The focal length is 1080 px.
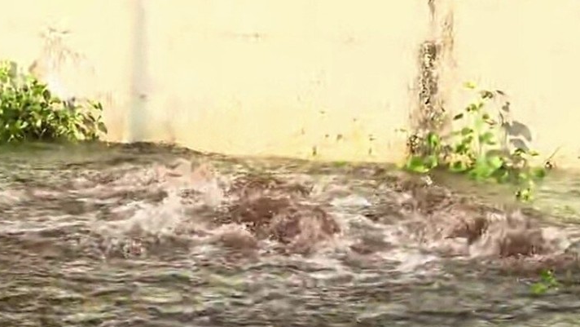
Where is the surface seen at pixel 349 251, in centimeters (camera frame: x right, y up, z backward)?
(32, -47, -578)

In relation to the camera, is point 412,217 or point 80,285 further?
point 412,217

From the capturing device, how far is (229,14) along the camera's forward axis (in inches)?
300

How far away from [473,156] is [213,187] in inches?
72.1

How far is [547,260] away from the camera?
18.6 feet

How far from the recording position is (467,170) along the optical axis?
7.32 meters

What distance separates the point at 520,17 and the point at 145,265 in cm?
329

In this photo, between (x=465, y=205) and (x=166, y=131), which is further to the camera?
(x=166, y=131)

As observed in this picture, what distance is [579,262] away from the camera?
5.65 m

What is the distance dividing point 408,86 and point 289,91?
84 cm

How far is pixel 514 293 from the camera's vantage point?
518cm

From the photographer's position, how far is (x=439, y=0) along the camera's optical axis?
7334 mm

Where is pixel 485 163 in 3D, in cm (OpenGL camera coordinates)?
(131, 0, -726)

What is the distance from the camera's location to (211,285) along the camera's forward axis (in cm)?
517

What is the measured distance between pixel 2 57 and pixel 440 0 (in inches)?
127

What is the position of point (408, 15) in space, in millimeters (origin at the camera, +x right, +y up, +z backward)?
(810, 1013, -7377)

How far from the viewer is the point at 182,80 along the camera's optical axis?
25.4 feet

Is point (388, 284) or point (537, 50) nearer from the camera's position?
point (388, 284)

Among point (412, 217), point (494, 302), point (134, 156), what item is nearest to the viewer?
point (494, 302)

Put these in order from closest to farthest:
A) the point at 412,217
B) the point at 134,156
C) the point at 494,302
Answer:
the point at 494,302, the point at 412,217, the point at 134,156

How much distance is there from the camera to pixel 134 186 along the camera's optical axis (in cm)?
682

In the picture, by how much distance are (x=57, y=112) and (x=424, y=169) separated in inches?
107

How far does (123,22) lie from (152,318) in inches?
139
